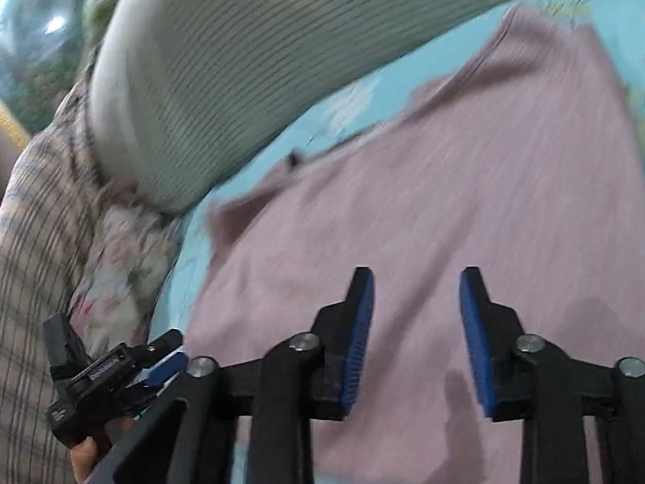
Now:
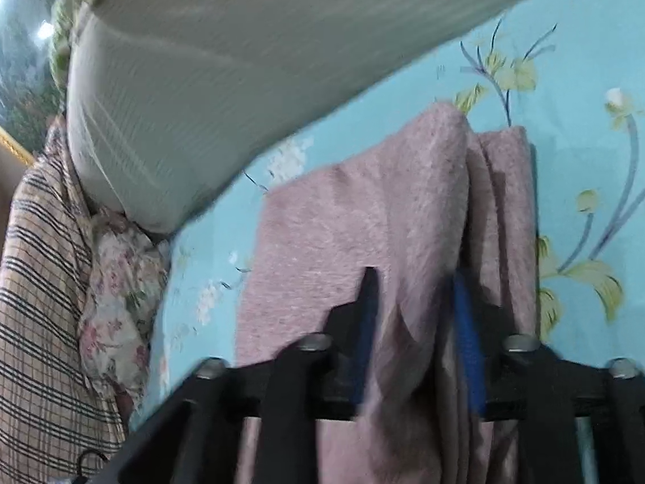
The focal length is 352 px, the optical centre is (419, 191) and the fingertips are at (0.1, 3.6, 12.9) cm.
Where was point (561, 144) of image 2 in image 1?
[621, 37]
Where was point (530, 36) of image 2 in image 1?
out of view
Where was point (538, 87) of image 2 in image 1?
[593, 14]
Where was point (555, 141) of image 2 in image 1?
[616, 36]
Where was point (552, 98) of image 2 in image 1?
[606, 18]
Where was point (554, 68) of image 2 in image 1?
[603, 3]
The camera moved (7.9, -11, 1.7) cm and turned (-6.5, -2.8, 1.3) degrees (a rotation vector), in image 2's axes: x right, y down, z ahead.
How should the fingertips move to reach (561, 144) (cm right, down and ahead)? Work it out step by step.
Same point in image 1: (621, 37)
Lens distortion: too large to triangulate
Estimated depth ≈ 16.3 cm
Right of the camera ≈ 7.0 cm
Down from the camera ≈ -2.3 cm
From the fingertips = (right, down, depth) - fingertips = (7.0, -2.3, 16.3) - (0.1, 3.6, 12.9) = (6.9, -5.9, 3.4) cm
If I closed now, would that point be between the fingertips? no
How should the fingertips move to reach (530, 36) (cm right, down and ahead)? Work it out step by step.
Same point in image 1: out of view, so can't triangulate
Estimated depth ≈ 21.0 cm
Right of the camera ≈ 7.5 cm
Down from the camera ≈ -10.3 cm
From the fingertips = (right, down, depth) - fingertips = (7.5, -10.3, 21.0) - (0.1, 3.6, 12.9) = (7.4, -13.9, 8.1) cm
If I closed now, would that point be between the fingertips? no
